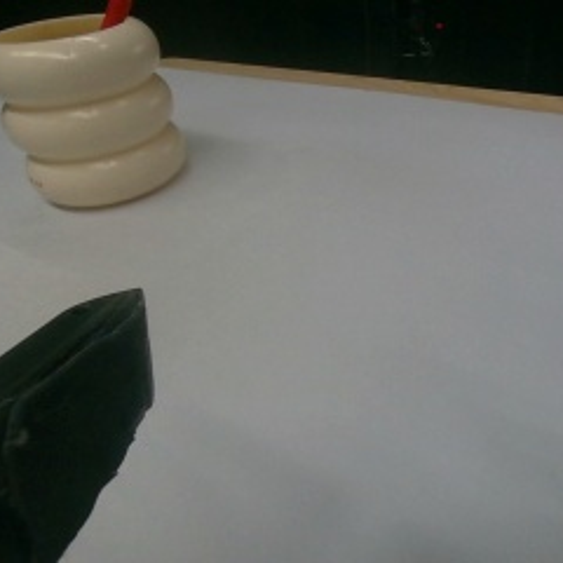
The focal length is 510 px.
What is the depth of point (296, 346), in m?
0.21
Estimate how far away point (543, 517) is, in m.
0.15
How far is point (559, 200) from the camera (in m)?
0.29
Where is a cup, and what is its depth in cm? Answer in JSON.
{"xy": [78, 87], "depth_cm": 27.7}
